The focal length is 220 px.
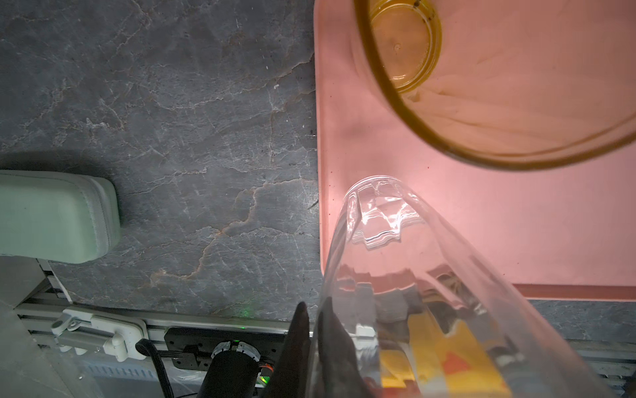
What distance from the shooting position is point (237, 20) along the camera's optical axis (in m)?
0.168

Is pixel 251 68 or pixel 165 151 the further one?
pixel 165 151

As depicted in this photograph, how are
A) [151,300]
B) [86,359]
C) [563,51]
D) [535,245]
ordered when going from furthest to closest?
[86,359] → [151,300] → [535,245] → [563,51]

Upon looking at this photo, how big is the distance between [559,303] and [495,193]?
0.540 ft

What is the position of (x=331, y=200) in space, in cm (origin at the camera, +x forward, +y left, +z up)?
(21.3, -1.3, -1.0)

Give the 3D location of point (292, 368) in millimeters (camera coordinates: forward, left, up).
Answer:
(60, 7, -45)

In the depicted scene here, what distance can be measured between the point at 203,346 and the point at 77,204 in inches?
8.75

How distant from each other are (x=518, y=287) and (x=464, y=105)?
0.197m

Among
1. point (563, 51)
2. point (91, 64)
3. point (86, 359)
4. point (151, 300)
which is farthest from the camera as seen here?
point (86, 359)

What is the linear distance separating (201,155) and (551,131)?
0.300 m

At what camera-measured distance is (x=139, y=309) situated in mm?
300

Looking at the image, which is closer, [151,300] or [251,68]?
[251,68]

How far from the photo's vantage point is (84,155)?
0.713 ft

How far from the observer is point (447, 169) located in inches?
7.68

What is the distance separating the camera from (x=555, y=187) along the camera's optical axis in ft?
0.642

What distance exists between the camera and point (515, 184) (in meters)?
0.196

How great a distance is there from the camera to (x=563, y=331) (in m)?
0.261

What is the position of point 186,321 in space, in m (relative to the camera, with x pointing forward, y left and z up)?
(0.299, 0.177, -0.167)

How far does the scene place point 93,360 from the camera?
335 mm

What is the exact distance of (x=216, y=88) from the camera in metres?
0.187

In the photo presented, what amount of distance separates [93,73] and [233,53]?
0.125 meters

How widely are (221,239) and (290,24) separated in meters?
0.203

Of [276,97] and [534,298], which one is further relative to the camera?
[534,298]
